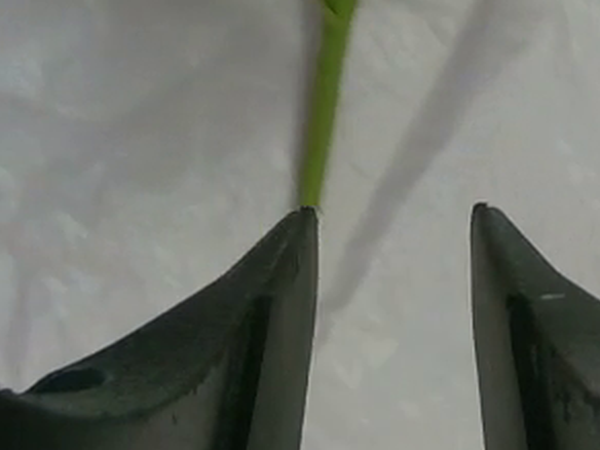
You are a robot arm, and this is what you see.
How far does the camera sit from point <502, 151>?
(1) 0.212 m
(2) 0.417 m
1
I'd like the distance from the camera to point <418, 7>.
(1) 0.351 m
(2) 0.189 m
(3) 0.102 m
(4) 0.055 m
2
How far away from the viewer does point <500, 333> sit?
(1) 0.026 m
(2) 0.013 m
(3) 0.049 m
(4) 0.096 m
4
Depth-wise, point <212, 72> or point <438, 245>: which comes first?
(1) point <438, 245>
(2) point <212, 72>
2
